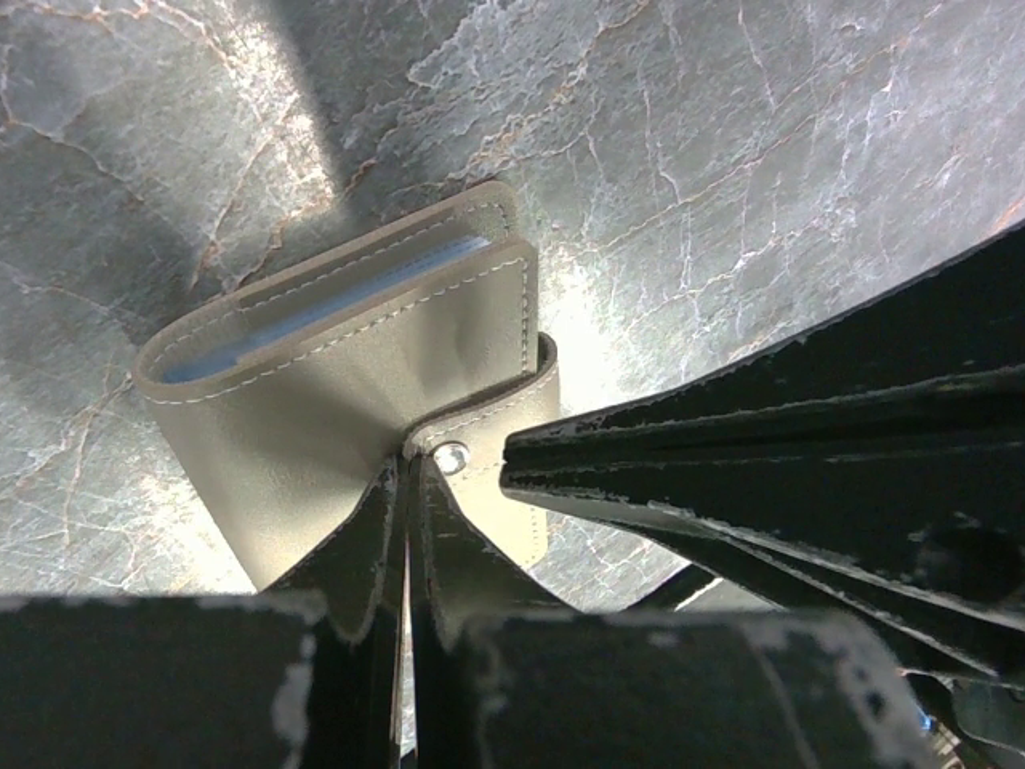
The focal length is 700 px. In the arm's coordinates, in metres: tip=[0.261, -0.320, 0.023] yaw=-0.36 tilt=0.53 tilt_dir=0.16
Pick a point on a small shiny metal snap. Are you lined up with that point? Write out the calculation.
Small shiny metal snap: at (450, 452)
Where the gripper would land: (375, 428)
Offset right in the picture ≈ 0.009 m
Offset up in the picture ≈ 0.004 m
Picture right, in the arm's axes = (cos(yaw), sin(yaw)) = (cos(-0.36), sin(-0.36)) = (0.936, -0.352)
Picture up, in the arm's axes = (-sin(yaw), cos(yaw)) = (0.352, 0.936)
Move = offset right * picture right + offset up * picture up = 0.009 * (0.936, -0.352) + 0.004 * (0.352, 0.936) = (0.010, 0.001) m
New position = tip + move = (0.261, -0.320) + (0.010, 0.001) = (0.271, -0.319) m
Length of the move = sqrt(0.010^2 + 0.001^2) = 0.010 m
Lined up (within 0.02 m)? 0.010 < 0.02, so yes
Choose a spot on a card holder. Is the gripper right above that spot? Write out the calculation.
Card holder: at (357, 351)
Where the gripper would land: (375, 428)
Offset right in the picture ≈ -0.010 m
Offset up in the picture ≈ 0.033 m
Picture right, in the arm's axes = (cos(yaw), sin(yaw)) = (cos(-0.36), sin(-0.36)) = (0.936, -0.352)
Picture up, in the arm's axes = (-sin(yaw), cos(yaw)) = (0.352, 0.936)
Move = offset right * picture right + offset up * picture up = -0.010 * (0.936, -0.352) + 0.033 * (0.352, 0.936) = (0.002, 0.034) m
New position = tip + move = (0.261, -0.320) + (0.002, 0.034) = (0.263, -0.286) m
Length of the move = sqrt(0.002^2 + 0.034^2) = 0.034 m
Lined up (within 0.02 m)? 0.034 >= 0.02, so no
